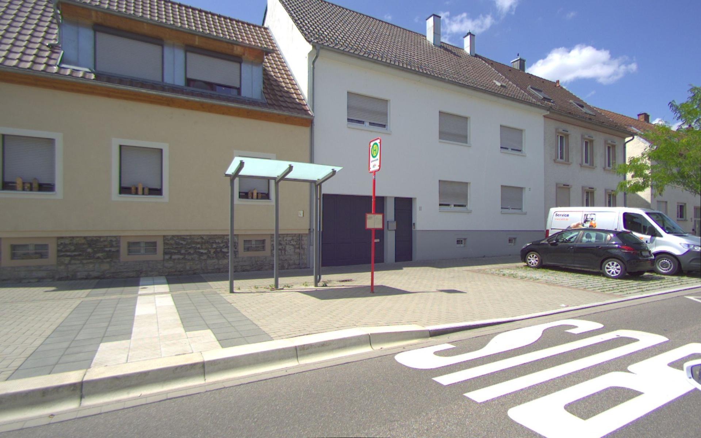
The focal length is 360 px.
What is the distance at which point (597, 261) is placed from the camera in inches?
445

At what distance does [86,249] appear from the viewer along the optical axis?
9.28 m

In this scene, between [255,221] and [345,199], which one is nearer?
[255,221]

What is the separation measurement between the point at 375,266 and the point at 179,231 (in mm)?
6707

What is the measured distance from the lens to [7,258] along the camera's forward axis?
8574 mm

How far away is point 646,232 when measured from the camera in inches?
487

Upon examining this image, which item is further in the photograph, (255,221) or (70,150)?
(255,221)

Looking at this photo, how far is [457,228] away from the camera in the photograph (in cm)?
1603

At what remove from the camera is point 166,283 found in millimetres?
9527

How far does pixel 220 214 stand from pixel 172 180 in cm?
158

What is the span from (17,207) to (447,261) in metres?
13.7

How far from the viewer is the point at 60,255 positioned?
356 inches

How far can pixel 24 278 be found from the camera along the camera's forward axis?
8680 mm

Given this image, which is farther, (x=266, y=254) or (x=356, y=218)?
(x=356, y=218)

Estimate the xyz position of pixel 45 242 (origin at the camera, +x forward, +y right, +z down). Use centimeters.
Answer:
(890, -762, 49)

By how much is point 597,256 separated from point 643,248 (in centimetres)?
121

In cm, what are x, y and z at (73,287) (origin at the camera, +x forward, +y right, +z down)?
(891, -693, 156)

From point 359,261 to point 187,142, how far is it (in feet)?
23.2

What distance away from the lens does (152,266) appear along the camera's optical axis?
10.0 m

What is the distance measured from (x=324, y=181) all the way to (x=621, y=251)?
9017 mm

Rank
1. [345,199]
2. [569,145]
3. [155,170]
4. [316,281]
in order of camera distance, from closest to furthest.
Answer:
[316,281]
[155,170]
[345,199]
[569,145]

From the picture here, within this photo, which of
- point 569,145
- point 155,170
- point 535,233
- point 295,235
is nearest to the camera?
point 155,170

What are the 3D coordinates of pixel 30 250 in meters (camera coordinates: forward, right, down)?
(8.86, -7.97, 0.68)
